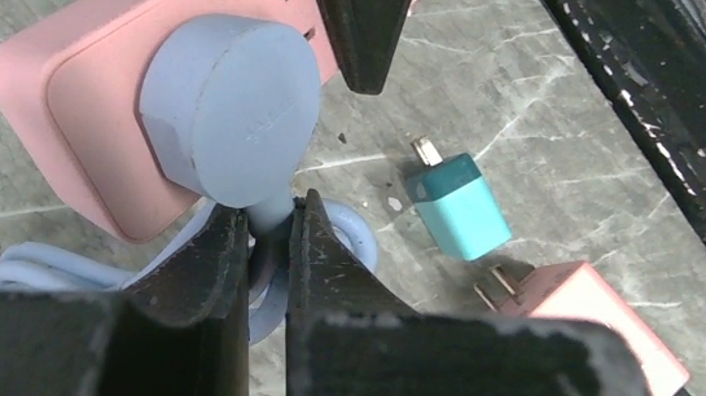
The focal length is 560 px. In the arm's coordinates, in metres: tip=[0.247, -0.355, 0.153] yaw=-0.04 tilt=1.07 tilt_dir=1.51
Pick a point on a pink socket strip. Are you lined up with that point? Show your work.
Pink socket strip: at (65, 70)
Going straight down, the gripper lands at: (282, 200)
Error right in the picture ≈ -0.038 m
Error up in the picture ≈ 0.018 m
Picture right, in the arm's axes = (cos(yaw), sin(yaw)) = (cos(-0.04), sin(-0.04)) = (0.999, -0.040)
Picture up, in the arm's axes = (-sin(yaw), cos(yaw)) = (0.040, 0.999)
Move = error right × picture right + error up × picture up = -0.038 × (0.999, -0.040) + 0.018 × (0.040, 0.999) = (-0.037, 0.020) m
Goal = tip + move = (0.247, -0.355) + (-0.037, 0.020) = (0.210, -0.335) m
Length of the move = √((-0.037)² + 0.020²) = 0.042 m
Lined up (within 0.02 m)? 0.042 ≥ 0.02, so no
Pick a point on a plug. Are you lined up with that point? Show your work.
Plug: at (564, 293)
Going straight down, the gripper lands at: (282, 200)
Error right in the picture ≈ 0.117 m
Error up in the picture ≈ -0.030 m
Picture right, in the arm's axes = (cos(yaw), sin(yaw)) = (cos(-0.04), sin(-0.04)) = (0.999, -0.040)
Picture up, in the arm's axes = (-sin(yaw), cos(yaw)) = (0.040, 0.999)
Move = error right × picture right + error up × picture up = 0.117 × (0.999, -0.040) + (-0.030) × (0.040, 0.999) = (0.116, -0.035) m
Goal = tip + move = (0.247, -0.355) + (0.116, -0.035) = (0.363, -0.390) m
Length of the move = √(0.116² + (-0.035)²) = 0.121 m
Lined up (within 0.02 m)? 0.121 ≥ 0.02, so no
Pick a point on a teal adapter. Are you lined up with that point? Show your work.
Teal adapter: at (450, 193)
Going straight down, the gripper lands at: (282, 200)
Error right in the picture ≈ 0.076 m
Error up in the picture ≈ 0.011 m
Picture right, in the arm's axes = (cos(yaw), sin(yaw)) = (cos(-0.04), sin(-0.04)) = (0.999, -0.040)
Picture up, in the arm's axes = (-sin(yaw), cos(yaw)) = (0.040, 0.999)
Move = error right × picture right + error up × picture up = 0.076 × (0.999, -0.040) + 0.011 × (0.040, 0.999) = (0.076, 0.008) m
Goal = tip + move = (0.247, -0.355) + (0.076, 0.008) = (0.323, -0.347) m
Length of the move = √(0.076² + 0.008²) = 0.076 m
Lined up (within 0.02 m)? 0.076 ≥ 0.02, so no
